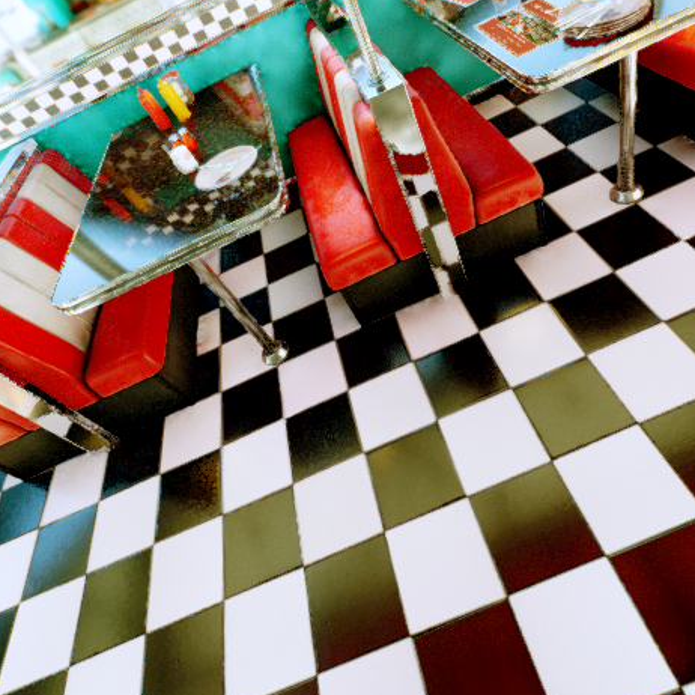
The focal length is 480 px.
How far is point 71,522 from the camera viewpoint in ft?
8.26

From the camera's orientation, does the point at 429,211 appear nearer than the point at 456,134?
Yes

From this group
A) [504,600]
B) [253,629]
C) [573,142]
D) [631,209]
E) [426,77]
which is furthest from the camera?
[426,77]

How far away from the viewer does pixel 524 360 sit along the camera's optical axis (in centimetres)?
201

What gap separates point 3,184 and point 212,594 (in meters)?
2.32

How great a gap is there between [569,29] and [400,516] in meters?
1.93

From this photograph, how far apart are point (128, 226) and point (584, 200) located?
7.30ft

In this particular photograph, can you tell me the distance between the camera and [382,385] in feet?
7.33

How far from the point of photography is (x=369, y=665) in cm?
165

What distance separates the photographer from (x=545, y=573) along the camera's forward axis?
1.57 metres

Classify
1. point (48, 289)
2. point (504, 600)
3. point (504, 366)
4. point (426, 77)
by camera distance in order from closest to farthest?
point (504, 600) < point (504, 366) < point (48, 289) < point (426, 77)

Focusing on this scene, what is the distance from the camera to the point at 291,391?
2.44m

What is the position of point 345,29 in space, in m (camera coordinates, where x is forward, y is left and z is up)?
(2.11, 0.01, 1.50)

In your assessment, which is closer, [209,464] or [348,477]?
[348,477]

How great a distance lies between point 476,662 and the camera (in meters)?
1.53

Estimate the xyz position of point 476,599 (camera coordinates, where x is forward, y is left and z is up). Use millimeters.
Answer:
(1616, -422, -797)

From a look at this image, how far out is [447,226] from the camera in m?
2.05

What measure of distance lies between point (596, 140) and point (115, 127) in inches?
117

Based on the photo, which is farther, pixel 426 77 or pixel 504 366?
pixel 426 77

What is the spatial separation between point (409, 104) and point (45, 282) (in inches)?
78.0

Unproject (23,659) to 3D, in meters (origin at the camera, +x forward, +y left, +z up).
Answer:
(2.19, 1.29, -1.23)

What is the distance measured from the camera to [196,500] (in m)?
2.29

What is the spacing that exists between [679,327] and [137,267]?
2120 millimetres
